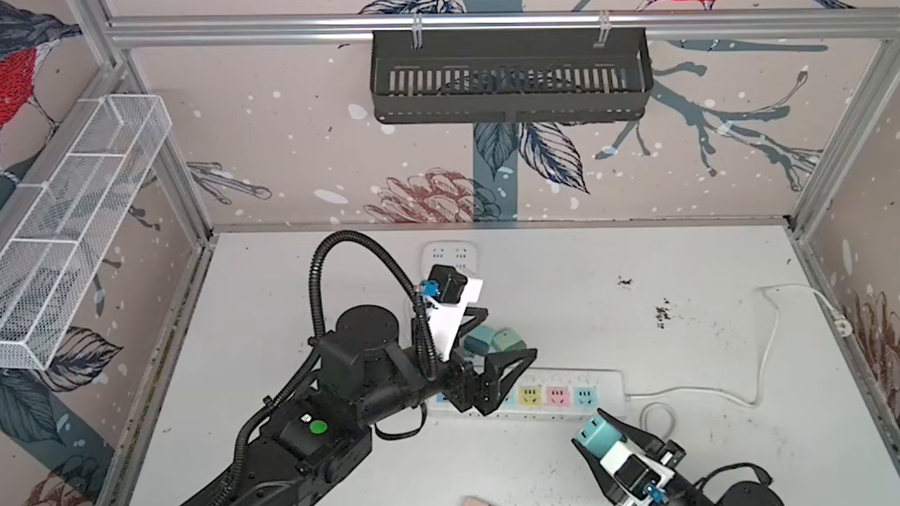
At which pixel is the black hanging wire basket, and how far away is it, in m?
(420, 77), 0.958 m
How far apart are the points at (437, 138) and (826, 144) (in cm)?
69.8
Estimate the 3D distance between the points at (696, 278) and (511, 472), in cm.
50.9
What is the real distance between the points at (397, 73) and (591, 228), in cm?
50.8
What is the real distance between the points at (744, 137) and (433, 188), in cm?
57.7
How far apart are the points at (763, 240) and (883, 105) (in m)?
0.298
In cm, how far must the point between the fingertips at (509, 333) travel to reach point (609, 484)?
19.5
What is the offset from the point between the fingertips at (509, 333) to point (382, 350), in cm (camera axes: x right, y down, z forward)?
-12.2, 0.1, -16.4
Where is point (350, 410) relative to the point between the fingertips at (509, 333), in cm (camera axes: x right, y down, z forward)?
-15.4, 5.8, -14.3
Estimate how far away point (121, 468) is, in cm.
97.9
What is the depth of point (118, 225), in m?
0.812
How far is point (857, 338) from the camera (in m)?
1.107
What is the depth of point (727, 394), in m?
0.967
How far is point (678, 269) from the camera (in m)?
1.159
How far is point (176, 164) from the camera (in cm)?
114.4
